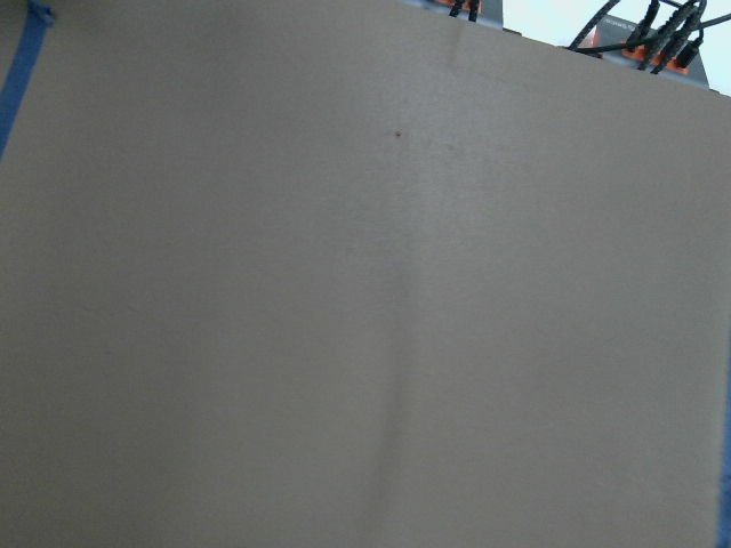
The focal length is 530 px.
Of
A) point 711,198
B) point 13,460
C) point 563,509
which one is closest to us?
point 13,460

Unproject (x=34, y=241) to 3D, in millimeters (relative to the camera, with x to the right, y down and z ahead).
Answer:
(-149, -14, 237)

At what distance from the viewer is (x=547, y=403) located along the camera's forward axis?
273 millimetres

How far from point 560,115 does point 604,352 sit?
137 millimetres

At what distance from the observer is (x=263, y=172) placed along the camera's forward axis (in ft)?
0.865

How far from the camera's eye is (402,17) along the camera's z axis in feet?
0.969

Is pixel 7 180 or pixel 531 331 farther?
pixel 531 331

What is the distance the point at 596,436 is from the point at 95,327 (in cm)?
25.2

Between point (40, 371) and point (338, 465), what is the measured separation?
5.41 inches

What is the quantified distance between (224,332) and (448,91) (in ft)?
0.580

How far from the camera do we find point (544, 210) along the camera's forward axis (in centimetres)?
29.3

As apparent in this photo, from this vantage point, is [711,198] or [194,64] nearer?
[194,64]

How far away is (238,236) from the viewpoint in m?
0.256

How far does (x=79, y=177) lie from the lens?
24.6cm

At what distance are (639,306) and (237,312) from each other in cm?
21.7

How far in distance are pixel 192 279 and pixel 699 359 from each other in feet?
0.906

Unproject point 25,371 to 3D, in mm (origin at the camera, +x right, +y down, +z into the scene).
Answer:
(-147, 43, 227)

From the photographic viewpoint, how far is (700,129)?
12.78 inches

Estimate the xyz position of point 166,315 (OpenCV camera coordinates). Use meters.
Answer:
(-0.092, 0.020, 0.243)

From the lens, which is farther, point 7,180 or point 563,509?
point 563,509

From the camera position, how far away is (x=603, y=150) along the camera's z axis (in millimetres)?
308

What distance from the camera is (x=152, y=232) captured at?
24.8 cm

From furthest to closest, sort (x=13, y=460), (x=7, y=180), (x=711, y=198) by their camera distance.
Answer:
(x=711, y=198), (x=7, y=180), (x=13, y=460)
